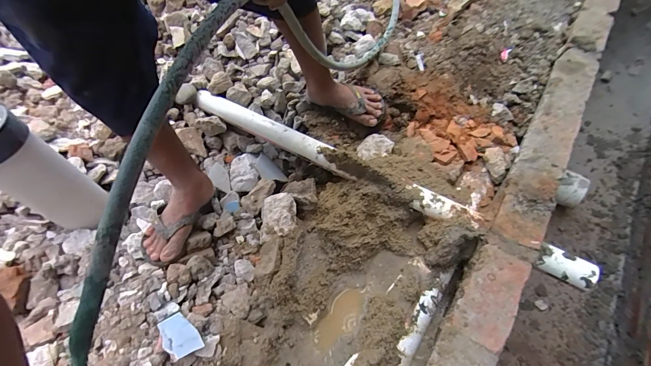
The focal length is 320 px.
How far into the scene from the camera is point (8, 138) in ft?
1.835

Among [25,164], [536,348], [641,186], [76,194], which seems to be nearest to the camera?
[25,164]

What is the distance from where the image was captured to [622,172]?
44.71 inches

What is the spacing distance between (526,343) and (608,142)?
2.755 feet

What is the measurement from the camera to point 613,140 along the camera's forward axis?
1214 mm

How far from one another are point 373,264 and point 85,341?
562 millimetres

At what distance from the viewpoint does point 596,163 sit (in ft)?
3.938

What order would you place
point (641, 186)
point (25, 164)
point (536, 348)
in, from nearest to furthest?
point (25, 164) < point (536, 348) < point (641, 186)

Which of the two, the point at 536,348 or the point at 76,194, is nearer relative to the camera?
the point at 76,194

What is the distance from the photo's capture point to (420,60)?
3.342ft

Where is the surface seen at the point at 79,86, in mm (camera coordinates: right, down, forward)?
(-371, -146, 487)

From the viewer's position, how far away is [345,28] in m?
1.060

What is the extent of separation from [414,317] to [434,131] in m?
0.476

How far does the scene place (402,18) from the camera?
1075mm

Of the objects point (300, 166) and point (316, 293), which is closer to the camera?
point (316, 293)

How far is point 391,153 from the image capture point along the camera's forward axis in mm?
861

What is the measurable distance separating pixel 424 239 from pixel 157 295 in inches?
22.38

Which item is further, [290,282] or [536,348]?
[536,348]

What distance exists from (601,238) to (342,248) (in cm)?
93.2

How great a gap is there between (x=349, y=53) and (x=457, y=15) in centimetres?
35.7

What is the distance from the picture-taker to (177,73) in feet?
1.267

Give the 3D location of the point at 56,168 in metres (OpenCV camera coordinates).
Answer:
(-0.526, -0.028, 0.632)

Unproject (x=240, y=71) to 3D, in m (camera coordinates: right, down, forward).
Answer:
(-0.269, -0.354, 1.020)
